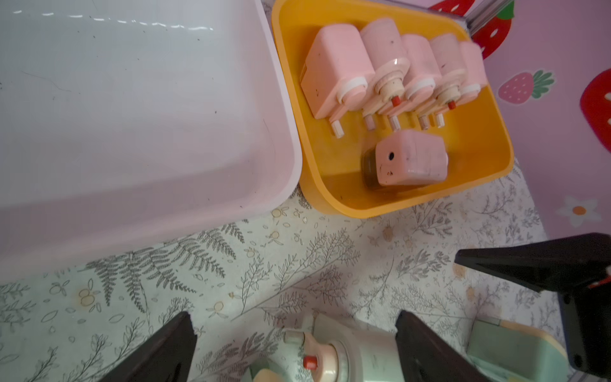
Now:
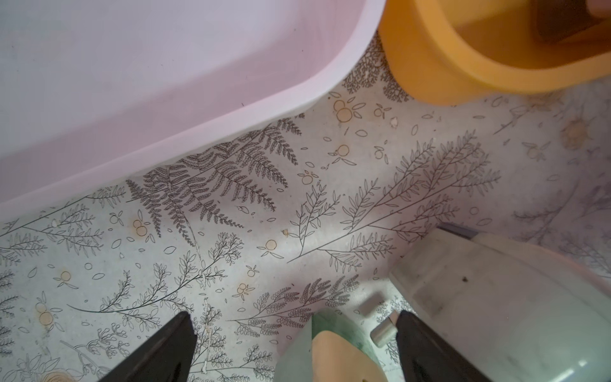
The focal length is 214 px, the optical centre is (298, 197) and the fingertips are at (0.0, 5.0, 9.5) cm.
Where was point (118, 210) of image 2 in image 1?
[64, 280]
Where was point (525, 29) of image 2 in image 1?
[360, 181]
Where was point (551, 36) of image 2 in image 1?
[371, 187]
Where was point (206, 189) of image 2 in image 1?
[167, 259]
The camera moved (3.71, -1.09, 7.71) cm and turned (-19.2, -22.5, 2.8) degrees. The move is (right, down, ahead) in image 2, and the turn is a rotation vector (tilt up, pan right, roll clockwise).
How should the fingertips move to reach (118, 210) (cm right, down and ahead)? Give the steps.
Match in image 1: (64, 280)
Lens distortion: small
Corrected for the turn = (64, 280) rotated by (19.2, 22.5, -2.8) degrees = (207, 200)
Shift in x = 207 - 118 = 89 px
Pixels from centre = 207 - 298 = -91 px
Depth = (focal length * move right - pixels from centre * move ahead) / shift = (214 * 3.71 - (-91) * 7.71) / 89 = (793.94 - (-701.61)) / 89 = 1495.55 / 89 = 16.8 cm
Right of the camera = (x - centre x) * depth / focal length = (118 - 298) * 16.8 / 214 = -14.1 cm
Down from the camera = (y - centre y) * depth / focal length = (210 - 197) * 16.8 / 214 = 1.0 cm
Offset = (right, down, depth) - fingertips = (-14.1, 1.0, 16.8) - (0.0, 5.0, 9.5) = (-14.1, -4.0, 7.3) cm
Is that point where the fingertips would close? no
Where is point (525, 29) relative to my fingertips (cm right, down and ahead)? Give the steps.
Match in image 1: (360, 181)
Lens distortion: small, but non-square pixels can throw off triangulation
Depth: about 14.3 cm
Right of the camera: about 15.2 cm
Down from the camera: about -10.6 cm
Offset = (right, down, depth) - fingertips = (15.2, -10.6, 14.3) - (0.0, 5.0, 9.5) = (15.2, -15.6, 4.8) cm
Is that point where the fingertips would close? no
